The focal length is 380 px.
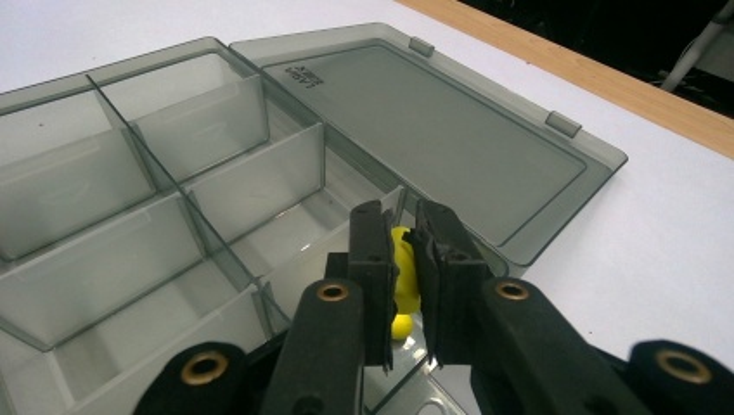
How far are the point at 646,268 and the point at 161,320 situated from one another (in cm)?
21.5

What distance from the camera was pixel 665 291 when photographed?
17.0 centimetres

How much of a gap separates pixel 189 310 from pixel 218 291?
1.3 centimetres

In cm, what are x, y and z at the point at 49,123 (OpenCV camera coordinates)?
(-14.7, -3.9, 17.3)

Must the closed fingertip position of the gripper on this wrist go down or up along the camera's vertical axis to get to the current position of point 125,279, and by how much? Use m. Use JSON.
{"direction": "down", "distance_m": 0.020}

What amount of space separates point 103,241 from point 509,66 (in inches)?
11.20

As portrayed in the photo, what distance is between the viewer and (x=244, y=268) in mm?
116

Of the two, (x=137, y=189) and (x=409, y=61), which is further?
(x=409, y=61)

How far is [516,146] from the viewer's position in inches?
8.75

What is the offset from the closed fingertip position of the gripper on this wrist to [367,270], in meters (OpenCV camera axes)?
(-0.009, 0.006, -0.038)

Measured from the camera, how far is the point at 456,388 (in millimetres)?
130

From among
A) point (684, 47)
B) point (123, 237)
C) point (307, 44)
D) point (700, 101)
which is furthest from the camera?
point (700, 101)

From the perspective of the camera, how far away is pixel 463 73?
262 millimetres

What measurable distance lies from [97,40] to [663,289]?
38.2 cm

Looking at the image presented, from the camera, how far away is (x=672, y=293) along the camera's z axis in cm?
17.0

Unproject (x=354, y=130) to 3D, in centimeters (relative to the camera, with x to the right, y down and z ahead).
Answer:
(-0.7, -4.4, 21.6)

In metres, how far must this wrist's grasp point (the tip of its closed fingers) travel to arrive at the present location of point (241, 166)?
0.069

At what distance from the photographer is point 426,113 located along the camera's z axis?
237 mm

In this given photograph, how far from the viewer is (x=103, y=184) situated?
6.34 inches

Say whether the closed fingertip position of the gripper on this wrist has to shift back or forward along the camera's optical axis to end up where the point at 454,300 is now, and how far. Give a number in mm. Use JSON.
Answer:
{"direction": "back", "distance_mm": 38}

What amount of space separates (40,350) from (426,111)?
0.216 metres

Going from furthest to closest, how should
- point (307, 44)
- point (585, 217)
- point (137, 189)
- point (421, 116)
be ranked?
point (307, 44) > point (421, 116) > point (585, 217) > point (137, 189)

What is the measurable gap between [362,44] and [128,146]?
0.185 metres

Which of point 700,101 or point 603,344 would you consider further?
point 700,101

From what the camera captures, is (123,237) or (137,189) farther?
(137,189)

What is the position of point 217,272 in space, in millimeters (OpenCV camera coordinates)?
(-63, 27, 159)

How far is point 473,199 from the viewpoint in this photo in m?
0.191
